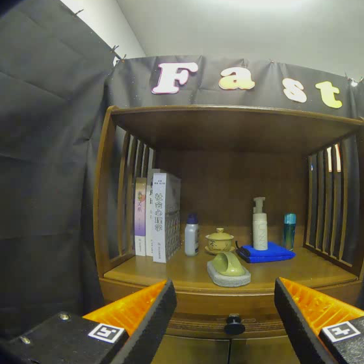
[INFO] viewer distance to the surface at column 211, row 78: 1352 millimetres.
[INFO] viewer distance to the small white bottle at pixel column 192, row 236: 556 millimetres.
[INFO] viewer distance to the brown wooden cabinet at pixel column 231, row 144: 611 millimetres.
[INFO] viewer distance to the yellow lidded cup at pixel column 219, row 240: 556 millimetres.
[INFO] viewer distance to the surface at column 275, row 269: 423 millimetres.
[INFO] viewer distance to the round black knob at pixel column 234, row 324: 268 millimetres.
